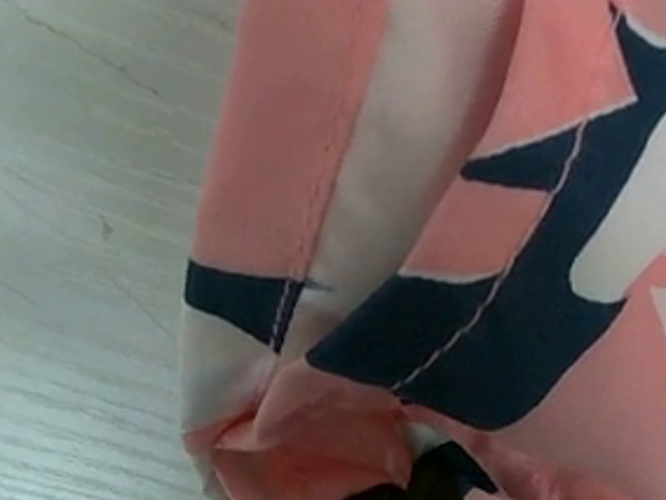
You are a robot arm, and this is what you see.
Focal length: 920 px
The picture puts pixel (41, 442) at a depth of 14.0 centimetres.
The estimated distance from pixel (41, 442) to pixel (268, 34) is 7.6 centimetres.
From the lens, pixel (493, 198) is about 10.7 centimetres away.
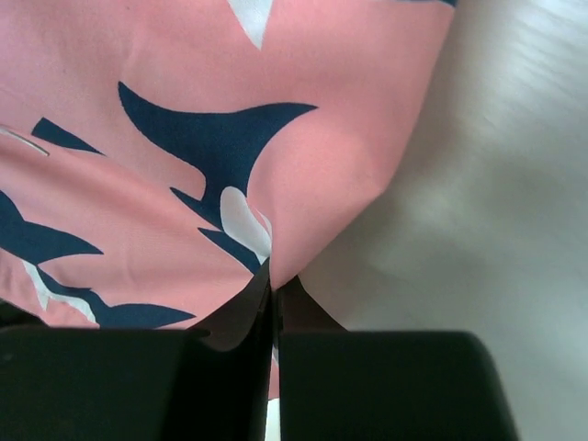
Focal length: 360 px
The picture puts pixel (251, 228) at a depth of 14.6 centimetres.
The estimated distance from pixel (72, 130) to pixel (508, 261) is 19.4 centimetres.
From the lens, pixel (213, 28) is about 13.0 centimetres away.
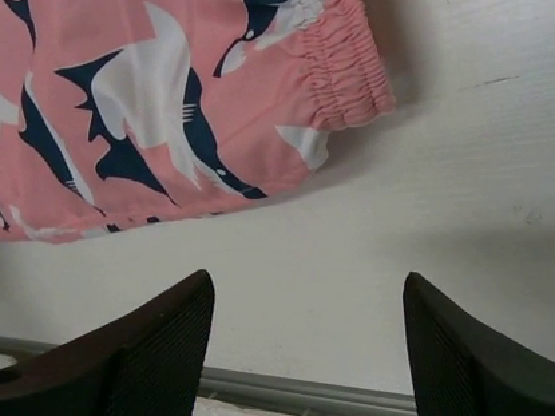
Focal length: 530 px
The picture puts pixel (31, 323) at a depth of 55.5 centimetres.
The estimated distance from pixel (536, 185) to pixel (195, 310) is 13.8 centimetres.
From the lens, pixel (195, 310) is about 13.0 centimetres away.
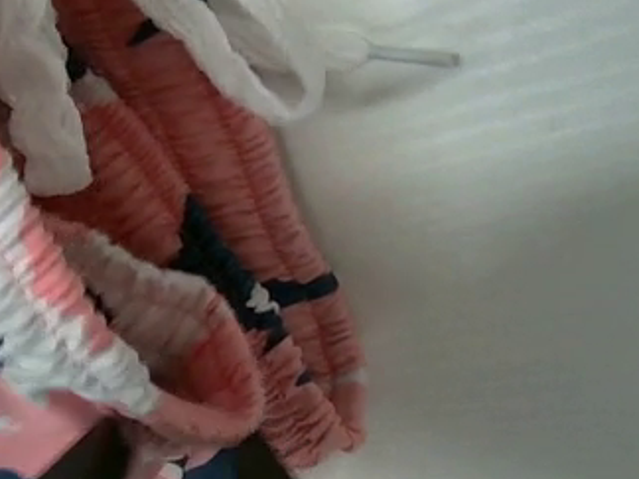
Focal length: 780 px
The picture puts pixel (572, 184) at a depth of 13.5 centimetres.
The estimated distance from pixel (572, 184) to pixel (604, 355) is 3.4 centimetres.
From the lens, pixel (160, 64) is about 14.4 centimetres away.
